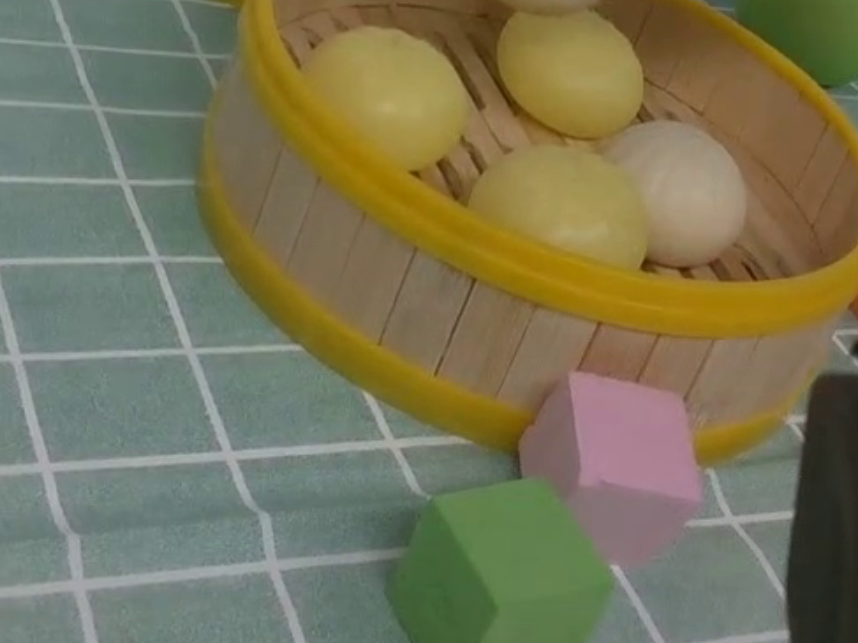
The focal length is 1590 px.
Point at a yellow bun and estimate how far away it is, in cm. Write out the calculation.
Location: (388, 87)
Edges: (335, 35), (454, 145)
Size in pixels = sqrt((454 - 335)^2 + (145 - 35)^2) = 162 px
Real size ≈ 5.1 cm
Depth = focal length * real size / size in pixels = 1590 * 5.1 / 162 = 50.1 cm
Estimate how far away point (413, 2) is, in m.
0.605
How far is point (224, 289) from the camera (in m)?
0.472
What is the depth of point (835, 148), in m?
0.567
